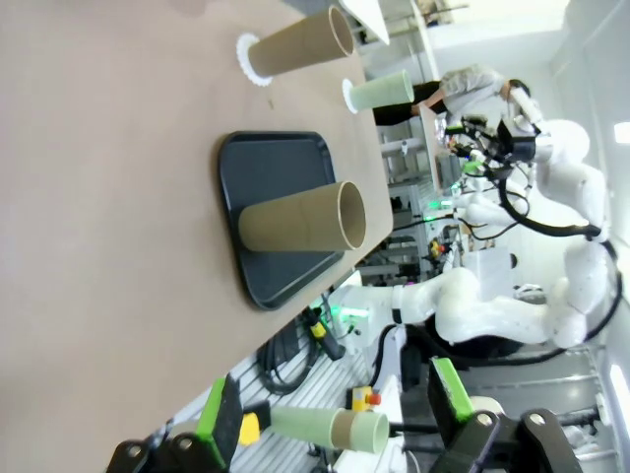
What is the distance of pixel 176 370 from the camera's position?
367 mm

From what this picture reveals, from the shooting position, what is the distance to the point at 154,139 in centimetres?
36.8

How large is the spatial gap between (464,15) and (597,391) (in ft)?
14.030

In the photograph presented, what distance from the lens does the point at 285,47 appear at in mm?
495

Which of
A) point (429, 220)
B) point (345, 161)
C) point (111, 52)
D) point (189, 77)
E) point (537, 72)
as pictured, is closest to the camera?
point (111, 52)

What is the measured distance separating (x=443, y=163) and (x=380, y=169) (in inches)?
54.28

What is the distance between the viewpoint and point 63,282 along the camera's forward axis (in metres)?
0.265

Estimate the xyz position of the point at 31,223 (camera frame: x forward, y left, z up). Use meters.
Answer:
(0.240, 0.245, 0.017)

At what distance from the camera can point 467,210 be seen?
7.150 feet

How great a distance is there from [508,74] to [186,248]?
4.917m

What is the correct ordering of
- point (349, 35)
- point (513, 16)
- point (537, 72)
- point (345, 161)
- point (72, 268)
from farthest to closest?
point (537, 72) > point (513, 16) > point (345, 161) > point (349, 35) > point (72, 268)

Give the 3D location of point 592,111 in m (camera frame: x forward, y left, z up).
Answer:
(2.936, -3.090, 1.455)

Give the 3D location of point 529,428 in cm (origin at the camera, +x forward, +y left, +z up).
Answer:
(8.1, -6.2, -5.4)

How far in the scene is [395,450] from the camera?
1.201 metres

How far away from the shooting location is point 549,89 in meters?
3.709

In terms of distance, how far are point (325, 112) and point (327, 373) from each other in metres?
0.682

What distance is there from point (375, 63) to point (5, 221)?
406.1cm

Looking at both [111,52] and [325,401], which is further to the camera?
[325,401]

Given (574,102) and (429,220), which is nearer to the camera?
(429,220)

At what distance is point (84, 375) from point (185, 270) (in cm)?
17.1

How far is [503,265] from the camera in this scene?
7.327 ft

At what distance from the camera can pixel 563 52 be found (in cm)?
319.1

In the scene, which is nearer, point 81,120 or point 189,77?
point 81,120
